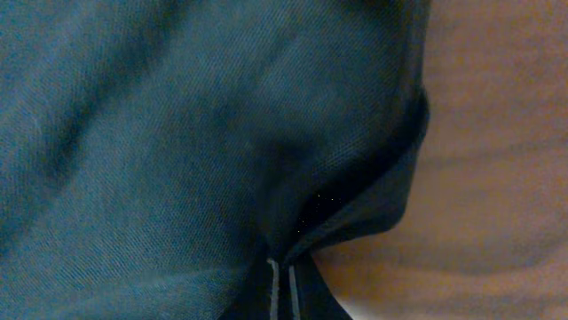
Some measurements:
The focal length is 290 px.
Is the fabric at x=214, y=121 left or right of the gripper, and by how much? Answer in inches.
left 1.1 in
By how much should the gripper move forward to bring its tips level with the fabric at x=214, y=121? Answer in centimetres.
around 4.0 cm
